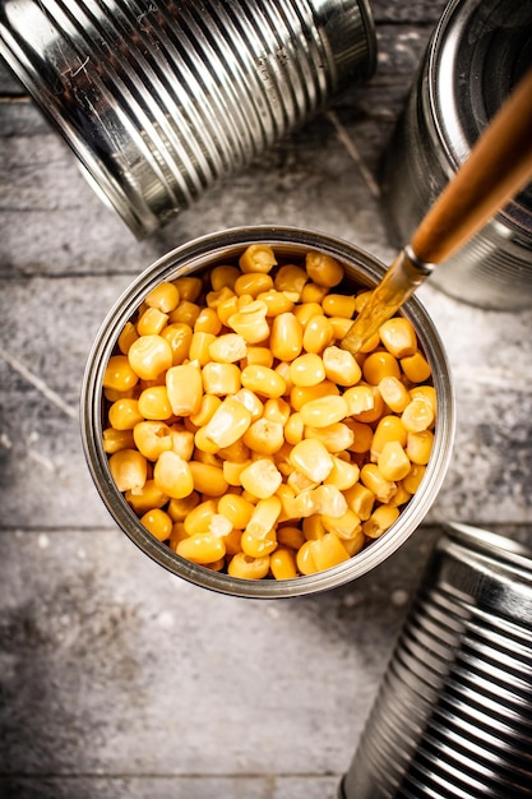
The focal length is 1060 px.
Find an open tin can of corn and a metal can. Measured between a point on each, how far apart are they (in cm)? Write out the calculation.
Open tin can of corn: at (266, 415), depth ≈ 22.2 cm
Metal can: at (200, 264), depth ≈ 22.4 cm
Difference across the image ≈ 3.5 cm
Depth difference = 22.4 − 22.2 = 0.2 cm
Total distance = √(difference across the image² + depth difference²) = √(3.5² + 0.2²) = 3.5 cm
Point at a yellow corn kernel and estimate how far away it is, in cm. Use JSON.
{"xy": [227, 423], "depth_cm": 21.3}
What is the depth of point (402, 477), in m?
0.217
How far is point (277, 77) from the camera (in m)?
0.224
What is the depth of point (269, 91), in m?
0.225
